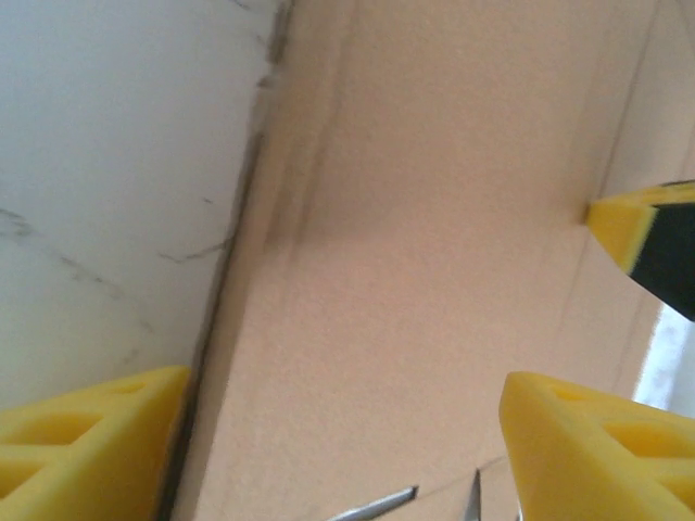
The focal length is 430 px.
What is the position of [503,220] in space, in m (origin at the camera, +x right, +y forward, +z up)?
(0.064, 0.173, 0.015)

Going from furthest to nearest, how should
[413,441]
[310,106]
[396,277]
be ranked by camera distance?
1. [413,441]
2. [396,277]
3. [310,106]

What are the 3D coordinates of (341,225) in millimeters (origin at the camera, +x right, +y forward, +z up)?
(-1, 117, 9)

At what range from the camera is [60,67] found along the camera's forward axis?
6.9cm

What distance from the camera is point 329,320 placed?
122 millimetres

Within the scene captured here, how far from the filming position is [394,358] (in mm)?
147

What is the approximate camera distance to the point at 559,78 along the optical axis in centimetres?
17.7

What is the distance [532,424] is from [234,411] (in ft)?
0.230

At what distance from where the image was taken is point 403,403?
0.157m

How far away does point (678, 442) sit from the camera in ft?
0.212

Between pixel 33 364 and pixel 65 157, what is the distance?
0.038 meters

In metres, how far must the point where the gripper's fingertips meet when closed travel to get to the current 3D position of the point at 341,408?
0.044

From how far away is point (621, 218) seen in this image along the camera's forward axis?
0.199m

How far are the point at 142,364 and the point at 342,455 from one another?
0.079 metres

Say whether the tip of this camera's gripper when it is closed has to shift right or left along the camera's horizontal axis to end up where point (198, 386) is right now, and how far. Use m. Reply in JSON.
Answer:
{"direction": "left", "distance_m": 0.036}

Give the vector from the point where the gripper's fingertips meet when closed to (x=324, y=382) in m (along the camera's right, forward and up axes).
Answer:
(-0.008, 0.032, -0.007)

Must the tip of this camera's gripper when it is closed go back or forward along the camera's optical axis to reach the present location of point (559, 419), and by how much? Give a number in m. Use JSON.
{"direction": "back", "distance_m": 0.024}

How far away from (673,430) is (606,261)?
8.98 inches

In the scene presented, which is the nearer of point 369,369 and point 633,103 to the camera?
point 369,369

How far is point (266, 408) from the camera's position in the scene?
11.4 cm

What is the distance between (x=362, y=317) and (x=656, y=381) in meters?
0.553

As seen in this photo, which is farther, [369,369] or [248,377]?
[369,369]

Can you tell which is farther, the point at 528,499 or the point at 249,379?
the point at 249,379

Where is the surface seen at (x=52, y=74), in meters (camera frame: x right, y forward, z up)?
(-0.048, 0.069, 0.030)

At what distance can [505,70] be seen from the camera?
15.0 cm

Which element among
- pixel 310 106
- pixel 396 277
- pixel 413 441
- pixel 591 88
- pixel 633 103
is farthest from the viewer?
pixel 633 103

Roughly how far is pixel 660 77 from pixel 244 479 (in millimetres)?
309
